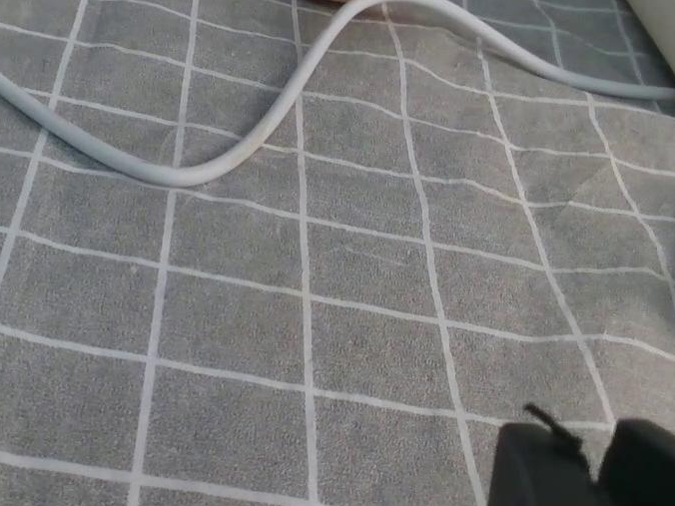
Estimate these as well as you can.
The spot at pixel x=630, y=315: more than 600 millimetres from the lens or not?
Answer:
no
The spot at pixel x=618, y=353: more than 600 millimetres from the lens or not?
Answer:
no
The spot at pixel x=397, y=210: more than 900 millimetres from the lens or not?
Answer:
no
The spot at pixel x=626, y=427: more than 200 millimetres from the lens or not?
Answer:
no
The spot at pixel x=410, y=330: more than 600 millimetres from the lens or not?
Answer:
no
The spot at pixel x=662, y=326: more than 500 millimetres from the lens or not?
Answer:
no
